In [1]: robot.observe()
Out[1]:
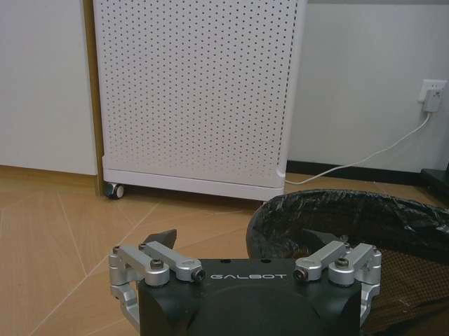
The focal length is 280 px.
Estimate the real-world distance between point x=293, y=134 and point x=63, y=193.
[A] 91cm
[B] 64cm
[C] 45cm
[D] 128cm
[A]

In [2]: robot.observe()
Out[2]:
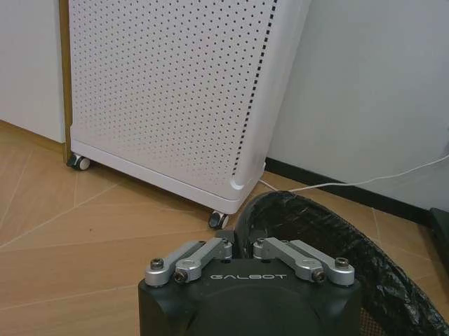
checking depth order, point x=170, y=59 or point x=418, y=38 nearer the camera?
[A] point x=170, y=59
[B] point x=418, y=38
[A]

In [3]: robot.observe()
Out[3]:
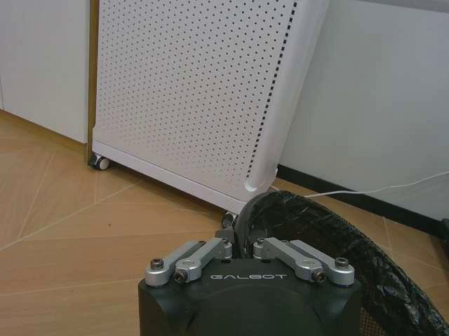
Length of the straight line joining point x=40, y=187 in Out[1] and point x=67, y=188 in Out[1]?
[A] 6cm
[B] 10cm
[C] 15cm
[B]

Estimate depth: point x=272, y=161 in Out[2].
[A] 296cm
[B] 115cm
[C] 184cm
[B]

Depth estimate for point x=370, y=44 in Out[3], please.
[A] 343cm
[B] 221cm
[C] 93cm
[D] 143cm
[C]

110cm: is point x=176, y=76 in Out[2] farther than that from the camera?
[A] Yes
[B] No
[B]

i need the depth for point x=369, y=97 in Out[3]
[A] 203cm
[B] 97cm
[B]

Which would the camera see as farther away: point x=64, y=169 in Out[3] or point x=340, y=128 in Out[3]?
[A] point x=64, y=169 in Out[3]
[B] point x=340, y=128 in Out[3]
[B]

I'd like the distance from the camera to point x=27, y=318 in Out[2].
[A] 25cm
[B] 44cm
[B]

